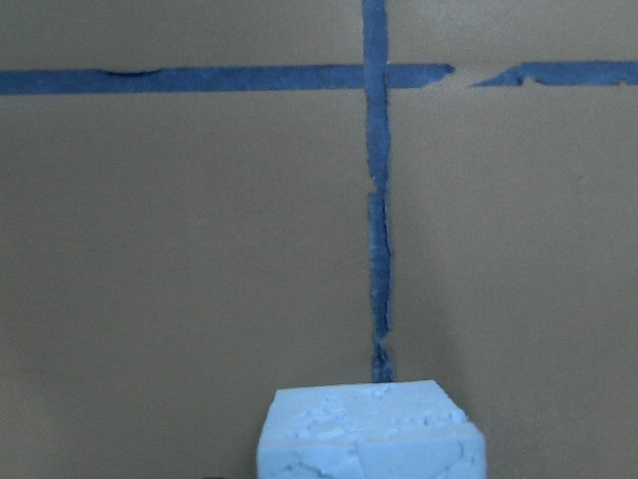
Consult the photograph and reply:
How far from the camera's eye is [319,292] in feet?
0.61

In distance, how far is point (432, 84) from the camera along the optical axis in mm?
189

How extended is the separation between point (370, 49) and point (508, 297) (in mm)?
116

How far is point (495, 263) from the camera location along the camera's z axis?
186mm

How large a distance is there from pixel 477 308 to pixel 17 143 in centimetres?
19.7

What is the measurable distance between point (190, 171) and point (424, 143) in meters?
0.10

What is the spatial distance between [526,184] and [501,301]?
49mm

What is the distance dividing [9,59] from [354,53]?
14.0 cm

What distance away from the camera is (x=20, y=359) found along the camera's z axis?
0.18 meters

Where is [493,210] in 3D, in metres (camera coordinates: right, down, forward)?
(0.071, -0.011, 0.187)

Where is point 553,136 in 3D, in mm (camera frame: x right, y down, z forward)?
(96, -42, 189)

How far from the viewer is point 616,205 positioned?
7.41 inches

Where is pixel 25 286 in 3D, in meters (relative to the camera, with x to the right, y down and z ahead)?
(-0.117, 0.019, 0.183)

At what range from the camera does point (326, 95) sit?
188mm

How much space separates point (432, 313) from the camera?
0.18 metres

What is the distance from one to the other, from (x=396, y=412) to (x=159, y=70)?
0.16m

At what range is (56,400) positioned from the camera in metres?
0.18

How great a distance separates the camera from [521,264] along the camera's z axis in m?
0.19
